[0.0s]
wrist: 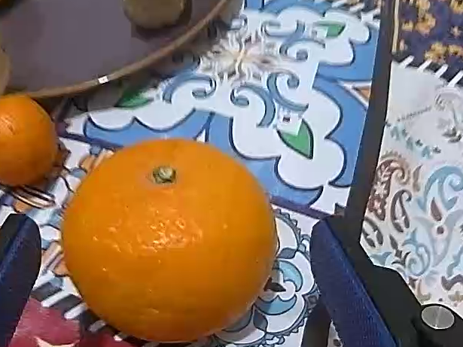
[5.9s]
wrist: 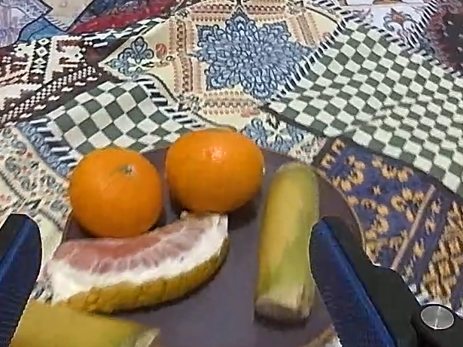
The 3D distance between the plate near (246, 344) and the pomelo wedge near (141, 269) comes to 7.4 centimetres.
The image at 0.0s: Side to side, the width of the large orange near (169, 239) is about 6.3 centimetres.
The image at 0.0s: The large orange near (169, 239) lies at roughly 12.0 centimetres from the camera.
